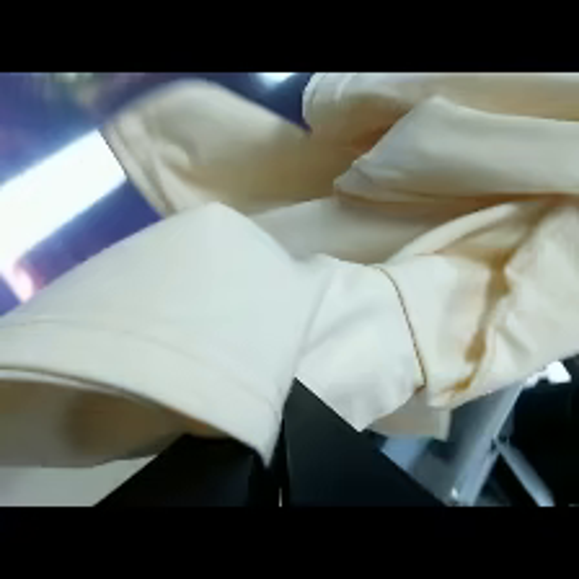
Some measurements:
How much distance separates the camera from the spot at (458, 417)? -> 0.713 m.
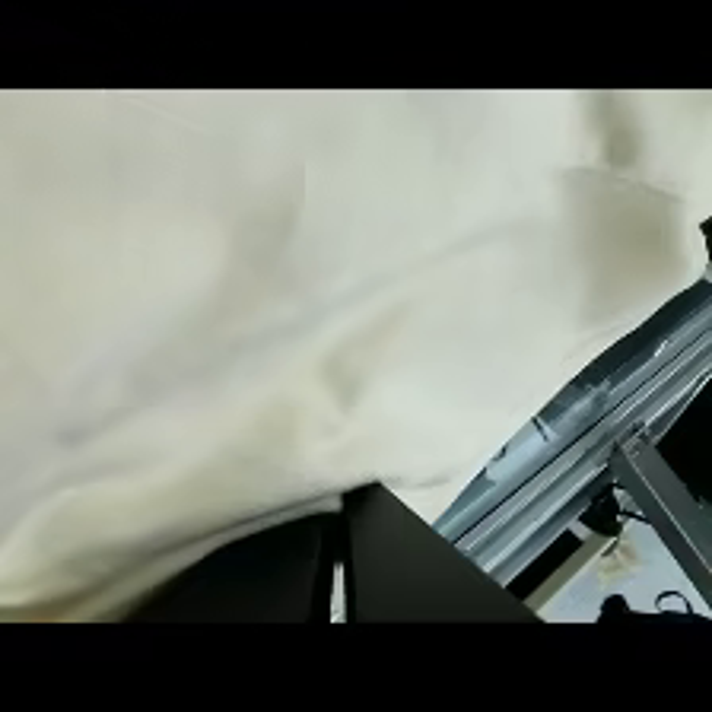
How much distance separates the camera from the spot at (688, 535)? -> 0.423 m.
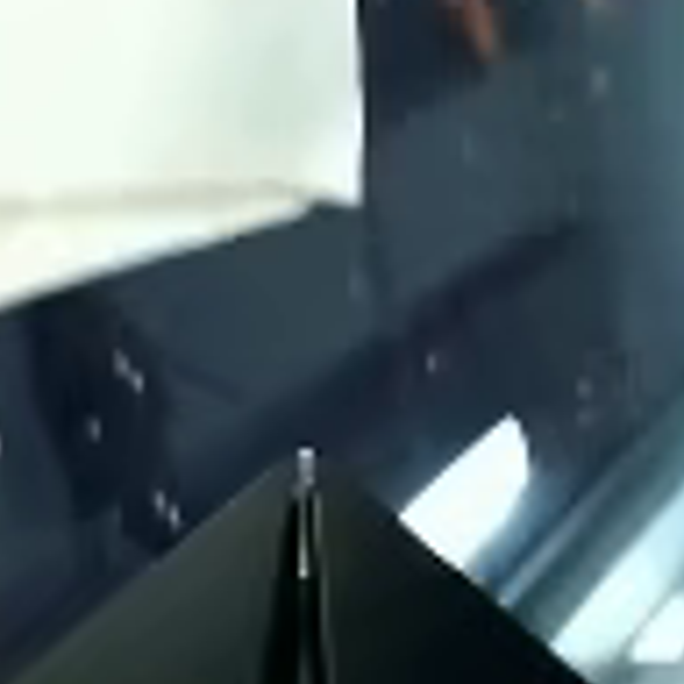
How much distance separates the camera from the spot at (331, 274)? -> 0.562 m.
